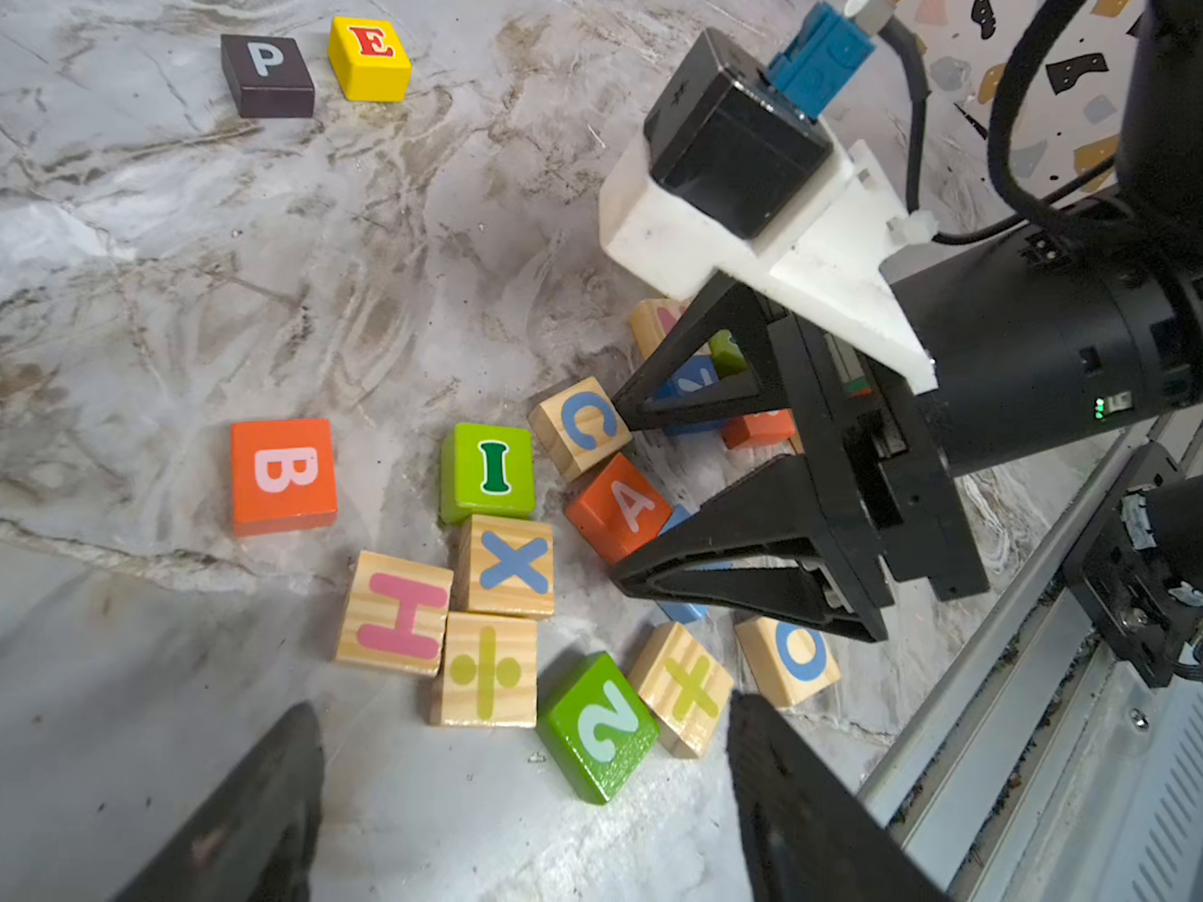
| the green block at (593, 721) measured width (inches) | 1.3 |
